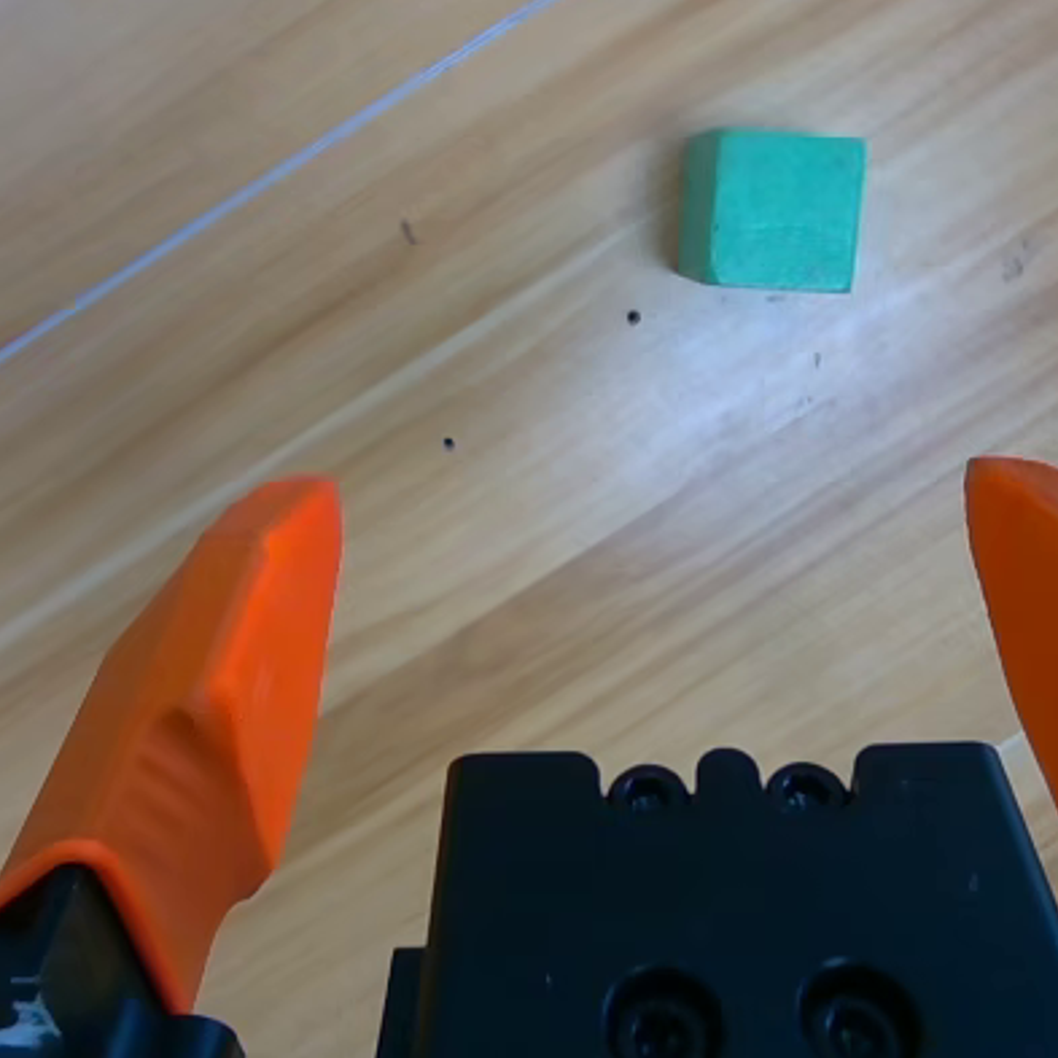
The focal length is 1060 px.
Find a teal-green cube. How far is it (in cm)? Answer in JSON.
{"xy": [773, 208], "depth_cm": 27.4}
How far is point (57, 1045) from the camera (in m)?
0.07
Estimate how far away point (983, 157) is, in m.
0.32
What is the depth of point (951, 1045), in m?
0.06
